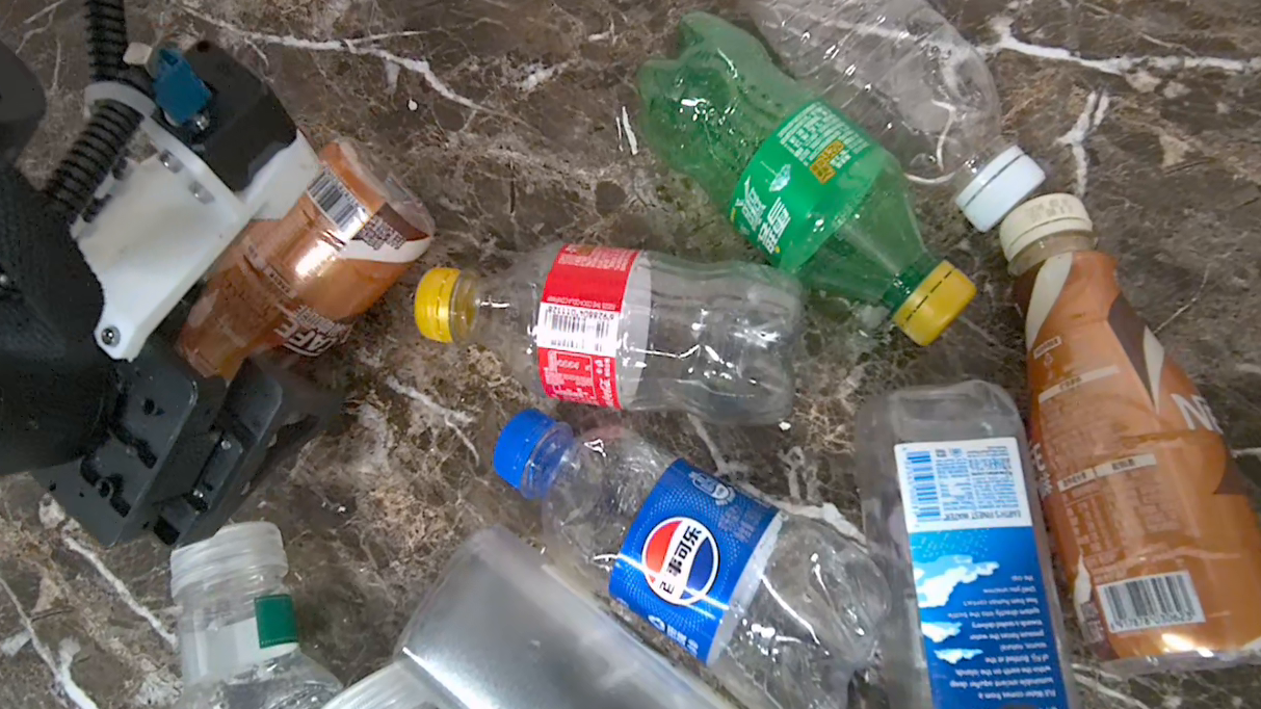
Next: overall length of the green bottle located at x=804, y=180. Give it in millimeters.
154 millimeters.
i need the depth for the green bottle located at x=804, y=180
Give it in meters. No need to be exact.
0.27 meters.
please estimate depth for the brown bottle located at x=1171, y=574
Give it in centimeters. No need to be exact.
21 centimeters.
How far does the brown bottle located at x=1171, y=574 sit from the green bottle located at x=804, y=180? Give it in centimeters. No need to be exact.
17 centimeters.
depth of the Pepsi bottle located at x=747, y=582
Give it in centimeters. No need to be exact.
23 centimeters.
